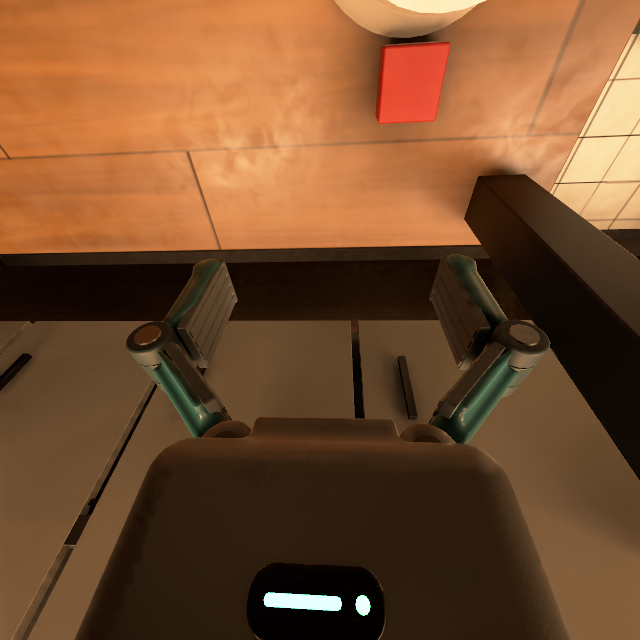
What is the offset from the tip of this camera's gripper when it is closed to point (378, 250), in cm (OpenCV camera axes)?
(25.2, -28.6, 110.6)

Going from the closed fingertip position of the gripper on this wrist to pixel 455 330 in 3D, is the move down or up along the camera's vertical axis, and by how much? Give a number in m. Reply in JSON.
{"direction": "down", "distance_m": 0.024}

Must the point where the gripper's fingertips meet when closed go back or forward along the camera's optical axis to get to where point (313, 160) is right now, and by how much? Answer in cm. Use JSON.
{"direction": "forward", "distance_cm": 16.6}

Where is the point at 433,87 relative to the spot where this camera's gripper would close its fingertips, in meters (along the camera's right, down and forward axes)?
(0.088, -0.170, 0.096)

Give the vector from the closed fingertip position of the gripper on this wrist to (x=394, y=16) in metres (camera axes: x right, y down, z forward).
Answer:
(0.047, -0.194, 0.065)

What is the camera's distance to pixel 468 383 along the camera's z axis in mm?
78

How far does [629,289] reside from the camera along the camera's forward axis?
167mm

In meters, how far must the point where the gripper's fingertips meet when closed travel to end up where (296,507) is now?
0.10

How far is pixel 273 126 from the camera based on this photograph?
0.28 m

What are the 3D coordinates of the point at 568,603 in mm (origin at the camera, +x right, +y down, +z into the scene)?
(401, 457, 455)

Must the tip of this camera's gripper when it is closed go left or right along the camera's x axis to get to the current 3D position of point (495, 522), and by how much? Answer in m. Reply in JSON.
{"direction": "right", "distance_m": 0.023}

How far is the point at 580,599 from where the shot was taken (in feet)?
1.50

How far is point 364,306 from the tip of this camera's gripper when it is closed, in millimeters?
1469

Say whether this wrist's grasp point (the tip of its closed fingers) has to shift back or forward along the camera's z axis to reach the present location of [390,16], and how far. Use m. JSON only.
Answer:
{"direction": "forward", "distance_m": 0.065}

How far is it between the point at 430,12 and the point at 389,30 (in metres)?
0.09

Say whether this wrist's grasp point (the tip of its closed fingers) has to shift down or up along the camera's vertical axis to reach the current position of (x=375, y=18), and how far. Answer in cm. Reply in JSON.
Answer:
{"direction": "up", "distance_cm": 20.1}

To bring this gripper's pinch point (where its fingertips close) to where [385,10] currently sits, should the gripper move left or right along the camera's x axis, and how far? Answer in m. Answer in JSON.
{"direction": "right", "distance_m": 0.040}

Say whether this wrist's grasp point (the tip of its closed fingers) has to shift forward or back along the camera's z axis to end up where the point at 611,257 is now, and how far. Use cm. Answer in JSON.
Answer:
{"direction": "forward", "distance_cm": 5.5}

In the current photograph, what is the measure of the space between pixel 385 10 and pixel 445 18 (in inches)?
1.90

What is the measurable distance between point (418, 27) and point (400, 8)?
0.257 feet
